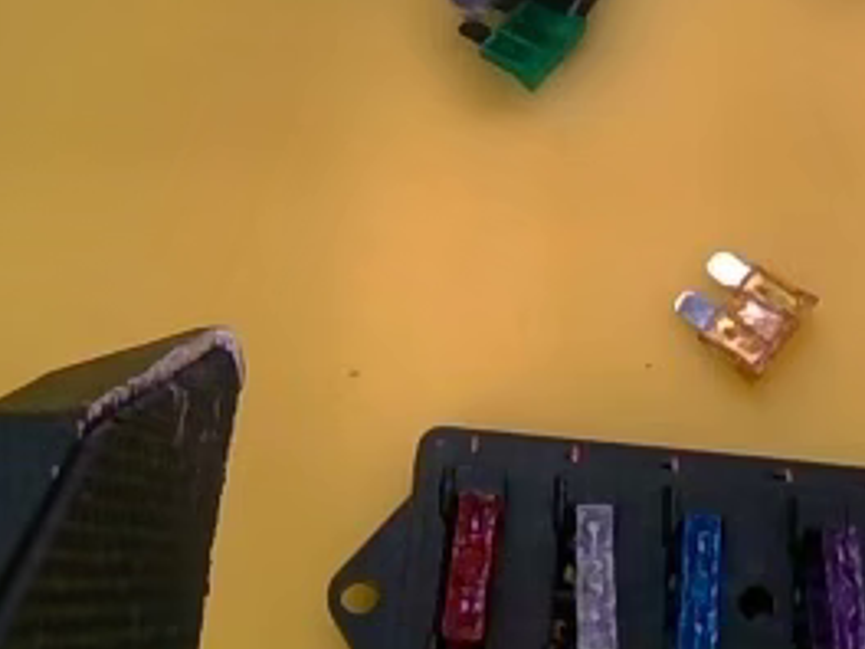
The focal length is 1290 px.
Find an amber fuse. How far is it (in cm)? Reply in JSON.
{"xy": [751, 319], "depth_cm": 21.0}
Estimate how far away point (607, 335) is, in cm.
20.9
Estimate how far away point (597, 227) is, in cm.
21.6
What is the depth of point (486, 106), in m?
0.223
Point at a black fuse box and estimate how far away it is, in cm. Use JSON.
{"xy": [725, 621], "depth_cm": 16.6}
